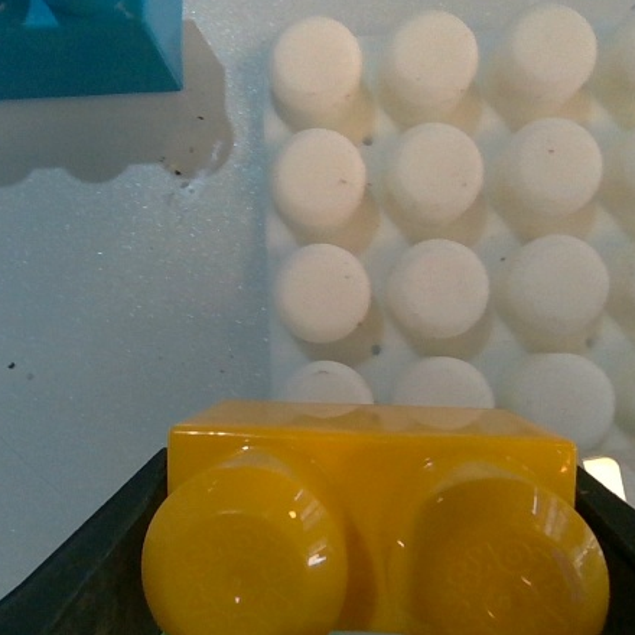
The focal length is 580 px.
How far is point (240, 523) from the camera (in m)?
0.067
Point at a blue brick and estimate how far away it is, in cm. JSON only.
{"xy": [29, 49], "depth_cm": 15.3}
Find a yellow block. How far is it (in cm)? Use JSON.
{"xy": [423, 523], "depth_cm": 7.0}
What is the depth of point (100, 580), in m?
0.068
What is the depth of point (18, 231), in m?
0.183
